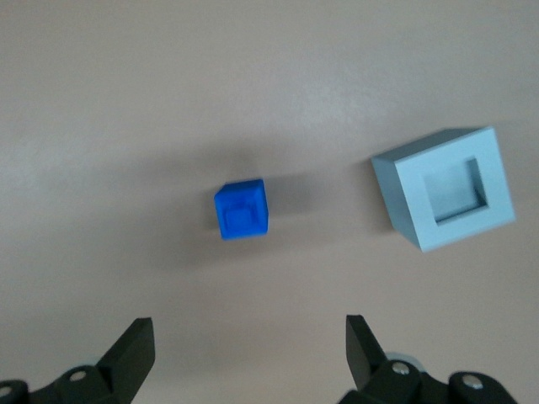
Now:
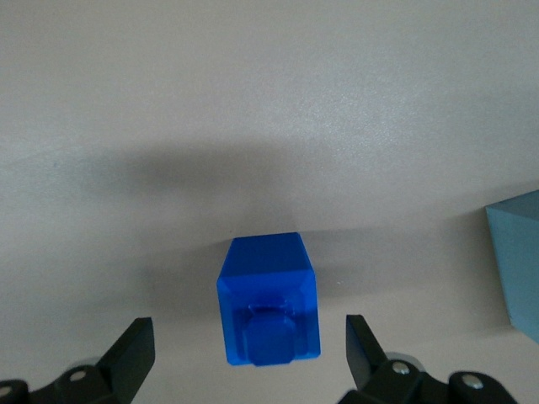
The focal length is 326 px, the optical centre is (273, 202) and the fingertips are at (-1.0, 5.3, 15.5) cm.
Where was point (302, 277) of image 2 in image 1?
[255, 189]
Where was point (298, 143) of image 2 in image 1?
[257, 127]
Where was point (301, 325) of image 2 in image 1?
[252, 212]
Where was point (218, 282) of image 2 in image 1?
[214, 198]
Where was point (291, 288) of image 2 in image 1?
[249, 196]
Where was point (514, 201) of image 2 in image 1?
[386, 152]
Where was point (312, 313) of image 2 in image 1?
[261, 208]
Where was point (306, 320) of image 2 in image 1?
[254, 209]
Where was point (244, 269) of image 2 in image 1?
[227, 190]
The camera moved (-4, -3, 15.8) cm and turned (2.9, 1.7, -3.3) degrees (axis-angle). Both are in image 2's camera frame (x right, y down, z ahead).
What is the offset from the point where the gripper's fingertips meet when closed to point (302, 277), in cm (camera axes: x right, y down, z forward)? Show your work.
In image 1: (255, 189)
Lens distortion: small
Corrected for the turn = (255, 189) rotated by (-2.9, -1.7, 3.3) degrees = (246, 204)
Parallax in y = 204 − 277 = -73 px
Pixels from centre = 204 − 202 = 2 px
Depth = (focal length × move down − pixels from centre × move ahead) / parallax = (326 × (-3) − 2 × 15.8) / (-73) = (-978 − 31.6) / (-73) = -1009.6 / (-73) = 13.8 cm
Right of the camera = (x − centre x) × depth / focal length = (302 − 273) × 13.8 / 326 = 1.2 cm
Down from the camera = (y − centre y) × depth / focal length = (277 − 202) × 13.8 / 326 = 3.2 cm
From the fingertips = (right, down, depth) − fingertips = (1.2, 3.2, 13.8) − (-1.0, 5.3, 15.5) = (2.2, -2.1, -1.7) cm
Between the fingers? no
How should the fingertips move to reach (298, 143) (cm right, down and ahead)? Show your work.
In image 1: (257, 127)
Lens distortion: small
Corrected for the turn = (257, 127) rotated by (-2.9, -1.7, 3.3) degrees = (251, 143)
Parallax in x = 251 − 298 = -47 px
Pixels from centre = 251 − 273 = -22 px
Depth = (focal length × move right − pixels from centre × move ahead) / parallax = (326 × (-4) − (-22) × 15.8) / (-47) = (-1304 − (-347.6)) / (-47) = -956.4 / (-47) = 20.3 cm
Right of the camera = (x − centre x) × depth / focal length = (298 − 273) × 20.3 / 326 = 1.6 cm
Down from the camera = (y − centre y) × depth / focal length = (143 − 202) × 20.3 / 326 = -3.7 cm
From the fingertips = (right, down, depth) − fingertips = (1.6, -3.7, 20.3) − (-1.0, 5.3, 15.5) = (2.6, -9.0, 4.8) cm
Between the fingers? no
